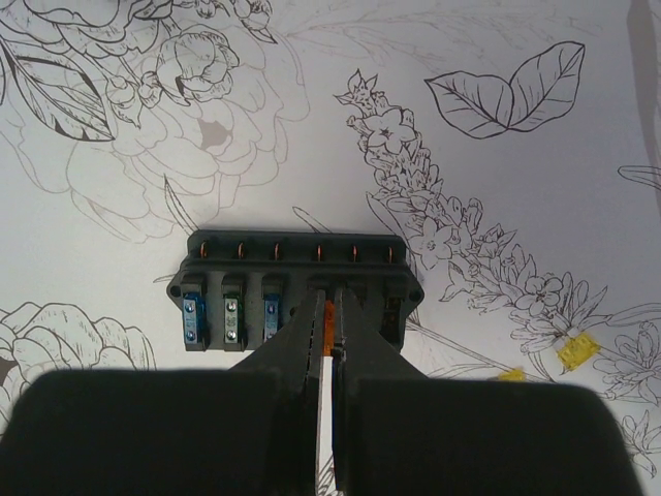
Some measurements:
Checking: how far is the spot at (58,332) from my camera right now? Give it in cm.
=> 19.0 centimeters
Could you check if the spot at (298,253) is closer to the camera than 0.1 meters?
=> nope
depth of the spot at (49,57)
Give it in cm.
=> 15.6 centimeters
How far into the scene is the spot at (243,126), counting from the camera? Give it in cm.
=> 16.7 centimeters
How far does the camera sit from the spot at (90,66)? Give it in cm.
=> 15.8 centimeters
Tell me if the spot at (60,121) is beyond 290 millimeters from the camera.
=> nope
